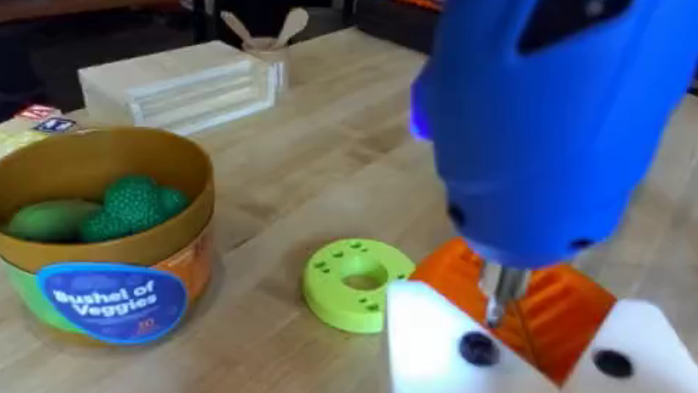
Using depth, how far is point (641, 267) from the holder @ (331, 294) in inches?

11.3

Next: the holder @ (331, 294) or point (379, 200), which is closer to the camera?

holder @ (331, 294)

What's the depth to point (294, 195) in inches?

20.5

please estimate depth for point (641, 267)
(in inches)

18.1

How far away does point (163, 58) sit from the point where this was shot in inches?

26.3

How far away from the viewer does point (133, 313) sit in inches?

12.6

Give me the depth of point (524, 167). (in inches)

3.4

